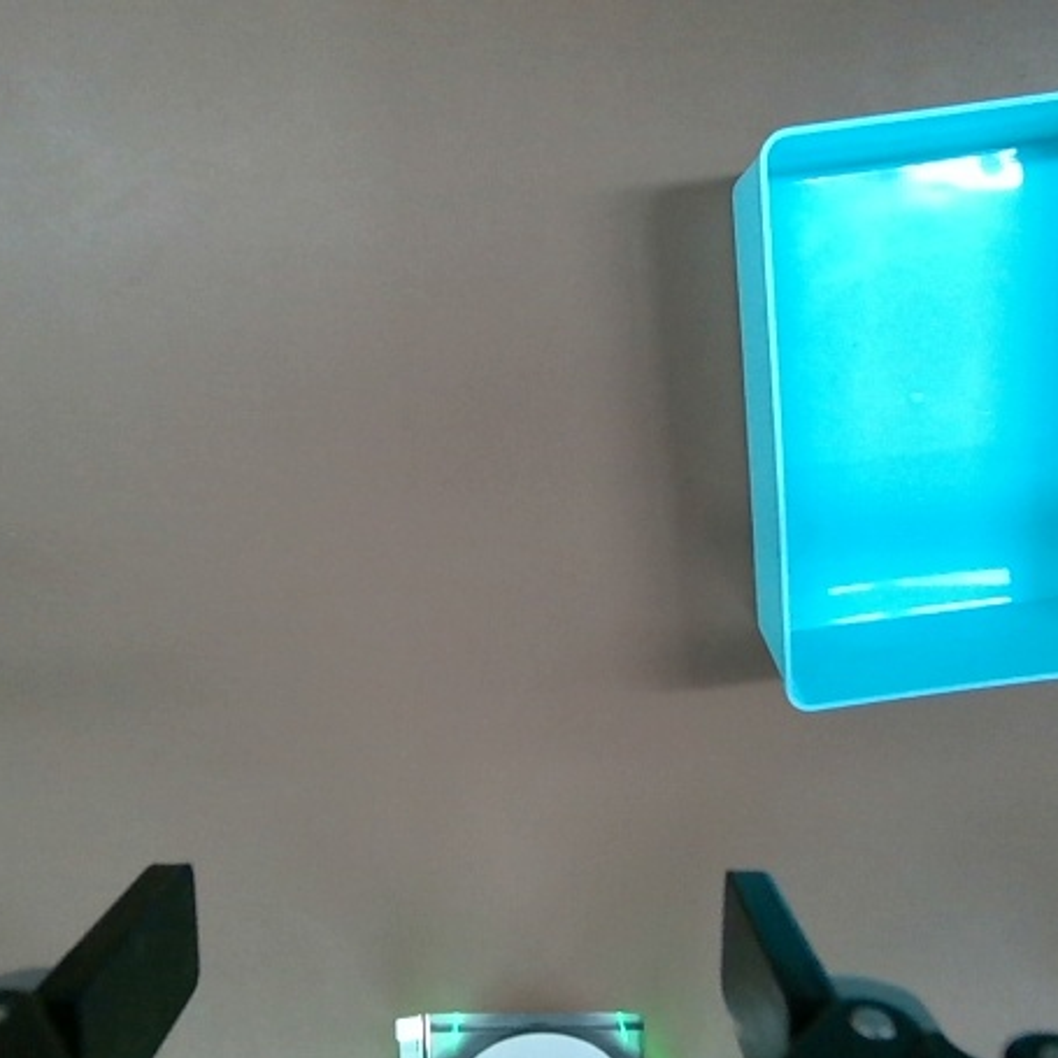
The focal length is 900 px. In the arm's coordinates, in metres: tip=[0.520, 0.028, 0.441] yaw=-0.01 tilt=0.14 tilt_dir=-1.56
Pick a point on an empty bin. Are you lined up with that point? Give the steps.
Empty bin: at (768, 466)
Going straight down, the gripper lands at: (500, 483)
Error right in the picture ≈ 0.158 m
Error up in the picture ≈ 0.020 m
Picture right, in the arm's axes = (cos(yaw), sin(yaw)) = (cos(-0.01), sin(-0.01)) = (1.000, -0.010)
Picture up, in the arm's axes = (-sin(yaw), cos(yaw)) = (0.010, 1.000)
Move = error right × picture right + error up × picture up = 0.158 × (1.000, -0.010) + 0.020 × (0.010, 1.000) = (0.158, 0.018) m
Target = tip + move = (0.520, 0.028) + (0.158, 0.018) = (0.678, 0.046) m
Distance to move = √(0.158² + 0.018²) = 0.159 m
Lined up (within 0.02 m)? 0.159 ≥ 0.02, so no
